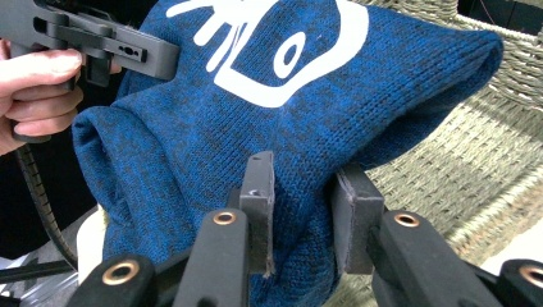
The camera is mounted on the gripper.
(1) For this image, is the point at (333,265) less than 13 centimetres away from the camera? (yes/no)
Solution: yes
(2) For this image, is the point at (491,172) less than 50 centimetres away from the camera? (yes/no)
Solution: yes
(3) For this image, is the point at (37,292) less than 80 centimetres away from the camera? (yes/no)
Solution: no
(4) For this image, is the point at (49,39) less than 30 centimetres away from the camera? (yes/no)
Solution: yes
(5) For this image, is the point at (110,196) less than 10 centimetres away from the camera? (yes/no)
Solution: no
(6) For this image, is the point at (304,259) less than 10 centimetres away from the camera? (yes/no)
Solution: yes
